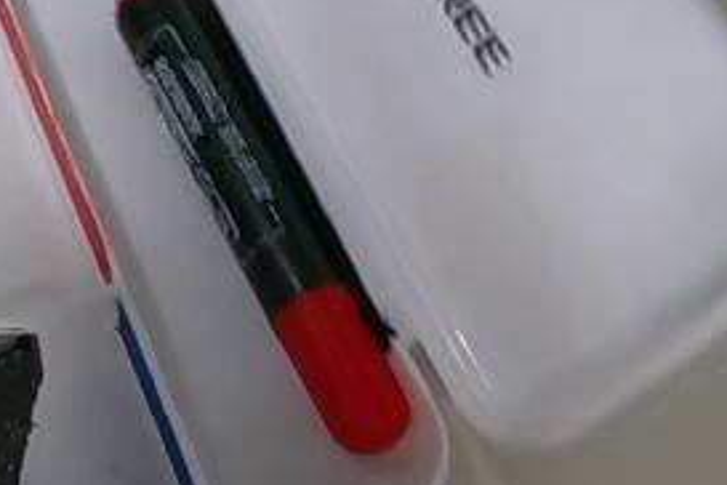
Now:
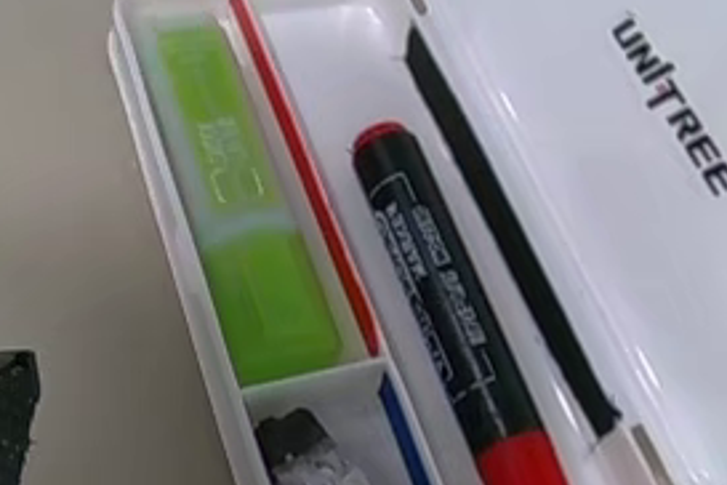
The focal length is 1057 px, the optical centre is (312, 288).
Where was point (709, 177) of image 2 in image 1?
[480, 53]
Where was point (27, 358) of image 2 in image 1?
on the gripper
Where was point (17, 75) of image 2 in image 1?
out of view
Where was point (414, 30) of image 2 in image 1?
out of view
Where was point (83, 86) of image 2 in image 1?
out of view
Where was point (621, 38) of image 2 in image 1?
out of view
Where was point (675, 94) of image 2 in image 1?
out of view
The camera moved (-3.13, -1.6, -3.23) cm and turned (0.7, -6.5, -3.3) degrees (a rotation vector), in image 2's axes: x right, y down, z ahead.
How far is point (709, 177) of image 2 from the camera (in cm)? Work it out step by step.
Match in image 1: (480, 53)
Lens distortion: small
Without the rotation = (480, 53) rotated by (-0.7, 6.5, 3.3) degrees = (618, 74)
Parallax in y = 74 - 177 = -103 px
Pixels from centre = 74 - 288 = -214 px
Depth = (focal length · move down - pixels from centre · move ahead) / parallax = (1057 · (-1.6) - (-214) · (-3.23)) / (-103) = (-1691.2 - 691.22) / (-103) = -2382.42 / (-103) = 23.1 cm
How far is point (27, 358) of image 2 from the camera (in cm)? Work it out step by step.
Match in image 1: it moves with the camera, so can't triangulate
Estimated depth ≈ 10.3 cm
